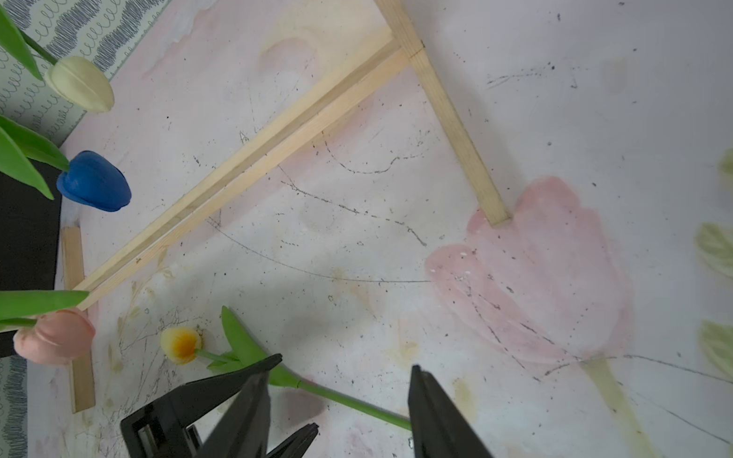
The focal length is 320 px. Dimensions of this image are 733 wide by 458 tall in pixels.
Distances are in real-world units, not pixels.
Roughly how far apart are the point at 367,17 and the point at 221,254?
0.863 ft

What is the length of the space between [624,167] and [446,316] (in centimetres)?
13.0

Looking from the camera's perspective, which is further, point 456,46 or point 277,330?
point 277,330

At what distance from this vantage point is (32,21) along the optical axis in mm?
401

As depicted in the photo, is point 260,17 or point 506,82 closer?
point 506,82

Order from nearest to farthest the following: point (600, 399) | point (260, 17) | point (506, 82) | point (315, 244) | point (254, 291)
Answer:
point (600, 399)
point (506, 82)
point (315, 244)
point (254, 291)
point (260, 17)

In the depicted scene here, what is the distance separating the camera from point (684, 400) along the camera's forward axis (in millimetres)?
175

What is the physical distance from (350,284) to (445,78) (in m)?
0.165

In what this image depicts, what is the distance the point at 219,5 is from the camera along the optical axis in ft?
1.202

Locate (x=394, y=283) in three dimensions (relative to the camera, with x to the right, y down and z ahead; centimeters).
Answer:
(2.0, 3.8, 24.4)

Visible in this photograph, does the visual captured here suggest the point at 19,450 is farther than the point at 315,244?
Yes

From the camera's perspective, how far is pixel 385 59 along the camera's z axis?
0.728ft

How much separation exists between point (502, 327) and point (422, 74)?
16.4 centimetres

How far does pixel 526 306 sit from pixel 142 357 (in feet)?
1.443

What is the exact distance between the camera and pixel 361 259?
0.843 ft

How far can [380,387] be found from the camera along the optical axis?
0.244 meters

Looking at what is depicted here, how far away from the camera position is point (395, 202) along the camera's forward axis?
0.247 m

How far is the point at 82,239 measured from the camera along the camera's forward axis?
492mm

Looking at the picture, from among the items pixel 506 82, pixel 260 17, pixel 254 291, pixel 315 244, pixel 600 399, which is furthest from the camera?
pixel 260 17

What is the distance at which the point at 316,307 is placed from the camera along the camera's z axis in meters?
0.274

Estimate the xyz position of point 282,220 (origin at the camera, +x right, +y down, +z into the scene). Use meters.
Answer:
(-0.082, -0.008, 0.297)

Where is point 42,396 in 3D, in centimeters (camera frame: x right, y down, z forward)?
(-57.2, 27.6, 51.5)

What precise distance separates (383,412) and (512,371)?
0.310ft
